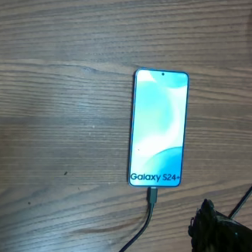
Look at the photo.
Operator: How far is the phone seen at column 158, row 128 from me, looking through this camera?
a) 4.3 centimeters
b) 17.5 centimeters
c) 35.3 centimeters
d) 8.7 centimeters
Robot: c
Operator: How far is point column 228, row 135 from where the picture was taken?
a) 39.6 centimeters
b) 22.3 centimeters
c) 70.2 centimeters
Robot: a
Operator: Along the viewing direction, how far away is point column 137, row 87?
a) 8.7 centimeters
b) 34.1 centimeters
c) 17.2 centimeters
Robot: b
